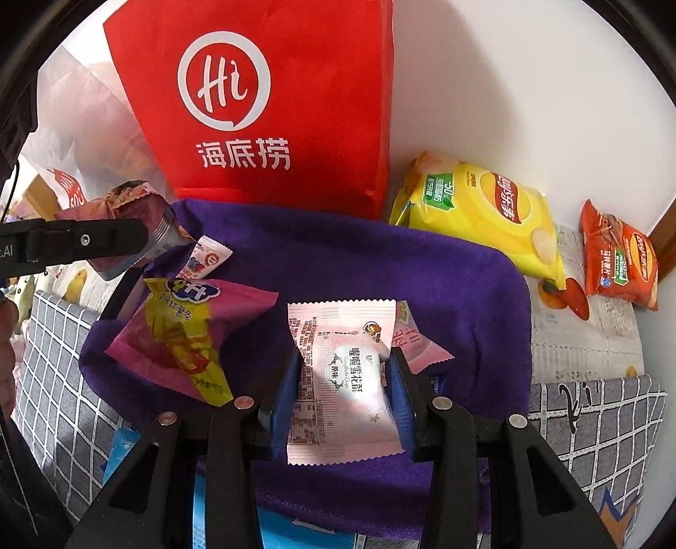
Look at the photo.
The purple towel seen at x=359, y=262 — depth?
211 mm.

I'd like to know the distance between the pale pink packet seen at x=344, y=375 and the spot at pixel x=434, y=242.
135 mm.

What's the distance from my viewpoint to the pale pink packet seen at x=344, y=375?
102 mm.

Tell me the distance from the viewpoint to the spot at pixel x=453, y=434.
60 mm.

